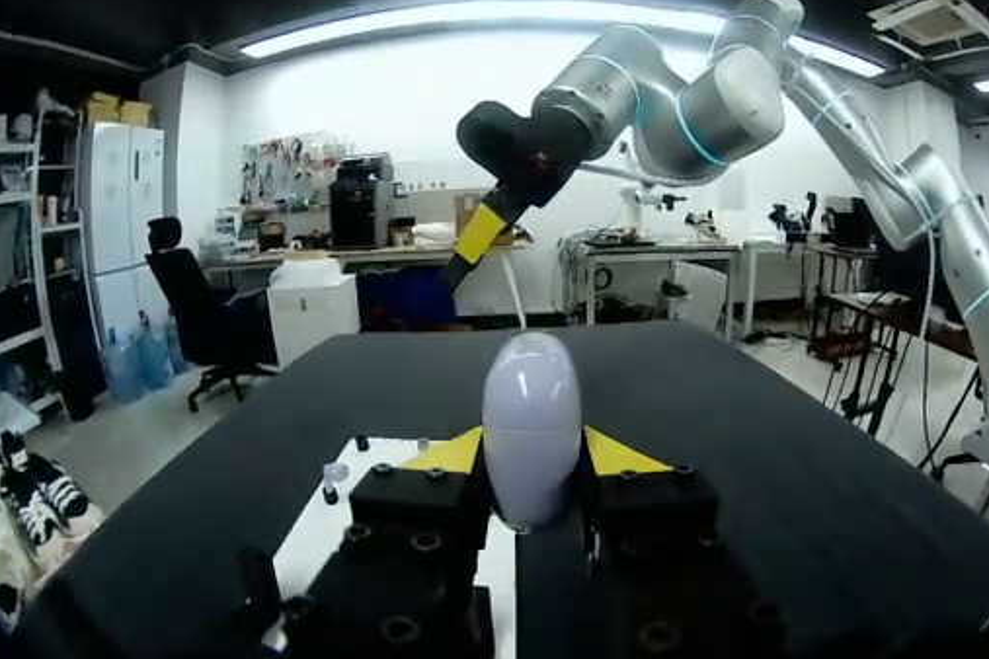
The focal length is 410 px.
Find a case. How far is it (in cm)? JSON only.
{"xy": [531, 418], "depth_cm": 9.6}
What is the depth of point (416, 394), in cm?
46.7
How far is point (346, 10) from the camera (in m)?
2.397
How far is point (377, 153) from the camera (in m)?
2.984
